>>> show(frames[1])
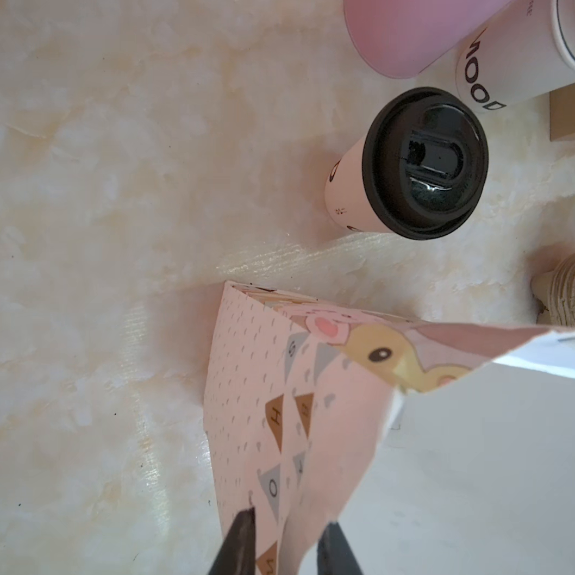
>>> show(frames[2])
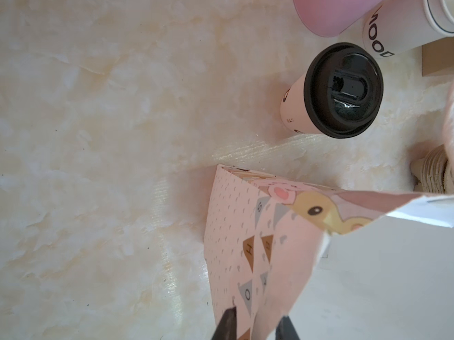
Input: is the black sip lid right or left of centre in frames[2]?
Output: right
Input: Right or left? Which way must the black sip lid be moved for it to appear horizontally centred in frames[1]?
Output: left
